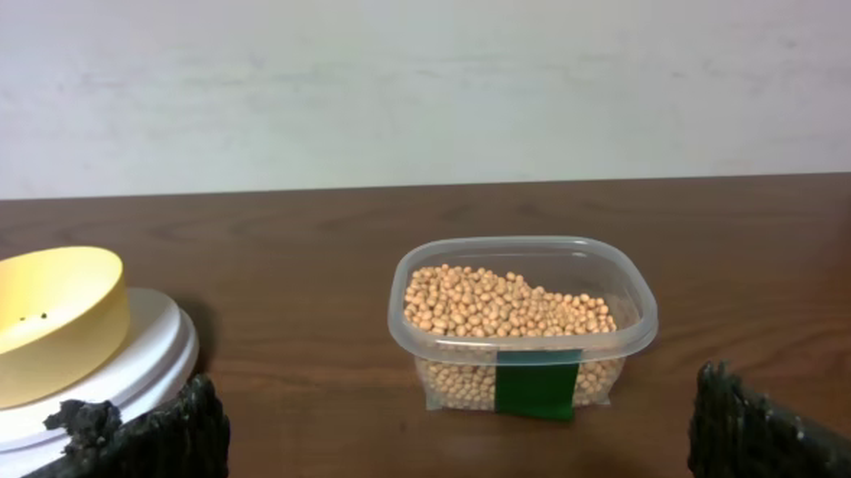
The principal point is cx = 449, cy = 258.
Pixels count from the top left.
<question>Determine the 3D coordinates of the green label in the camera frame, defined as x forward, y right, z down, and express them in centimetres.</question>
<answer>26.8, 4.9, 7.4</answer>
